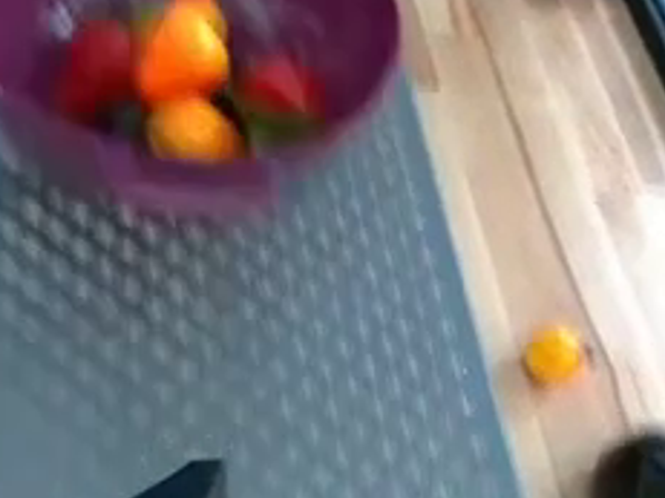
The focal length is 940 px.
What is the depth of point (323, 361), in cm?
32.6
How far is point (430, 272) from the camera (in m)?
0.36
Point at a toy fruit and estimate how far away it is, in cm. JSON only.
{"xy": [194, 136], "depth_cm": 31.3}
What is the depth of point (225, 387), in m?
0.31
